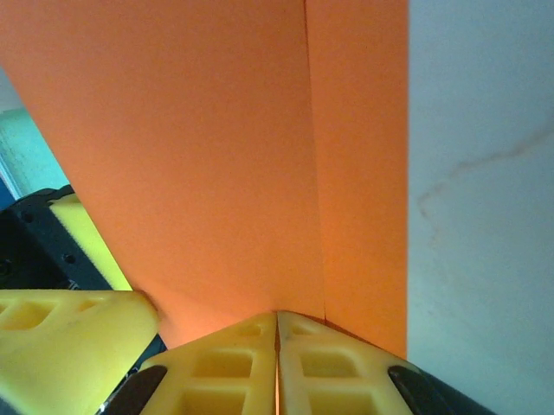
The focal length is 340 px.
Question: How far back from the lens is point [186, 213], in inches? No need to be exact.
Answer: Approximately 3 inches.

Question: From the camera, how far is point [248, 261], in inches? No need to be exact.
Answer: Approximately 3 inches.

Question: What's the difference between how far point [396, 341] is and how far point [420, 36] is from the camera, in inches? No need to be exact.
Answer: 1 inch, approximately.

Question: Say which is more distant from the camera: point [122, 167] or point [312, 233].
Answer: The farther one is point [122, 167].

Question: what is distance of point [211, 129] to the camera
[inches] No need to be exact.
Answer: It's 3 inches away.

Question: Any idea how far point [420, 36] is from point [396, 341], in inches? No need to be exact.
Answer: I'd say 2 inches.

